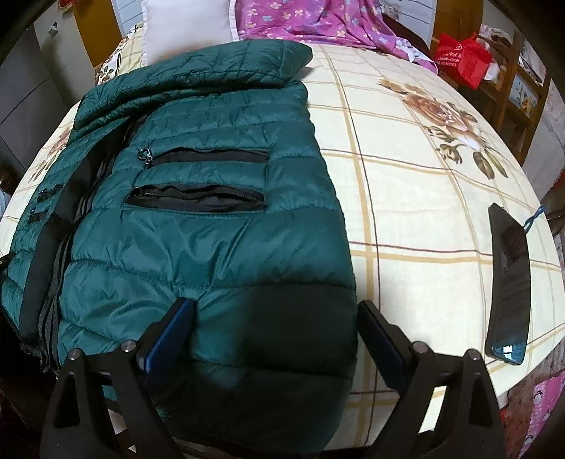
**Question:** Of the checked bedspread at (x=424, y=197) and the green puffer jacket at (x=211, y=247), which one is farther from the camera?
**Answer:** checked bedspread

**Question:** What is the distance between the green puffer jacket at (x=211, y=247) and the checked bedspread at (x=424, y=197), measured point to point? Give it in mm.
**Answer:** 178

**Question:** Depth of the surface at (x=180, y=86) from the viewer? Give it in mm.
**Answer:** 215

**Question:** Say the depth of the surface at (x=385, y=295). Give it in mm.
**Answer:** 123

